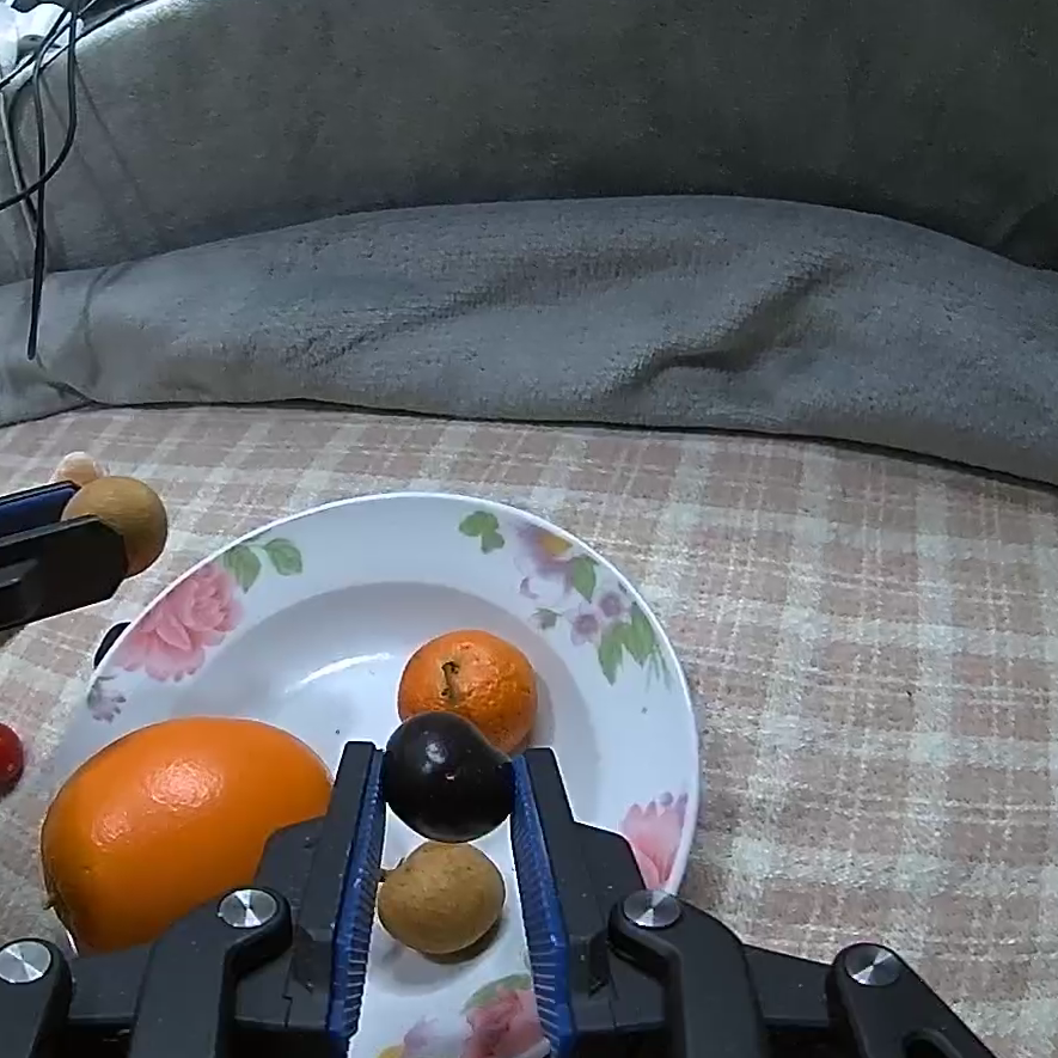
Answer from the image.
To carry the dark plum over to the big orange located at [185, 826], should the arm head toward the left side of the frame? Yes
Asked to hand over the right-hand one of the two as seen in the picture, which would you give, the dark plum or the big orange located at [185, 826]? The dark plum
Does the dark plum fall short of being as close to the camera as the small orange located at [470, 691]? No
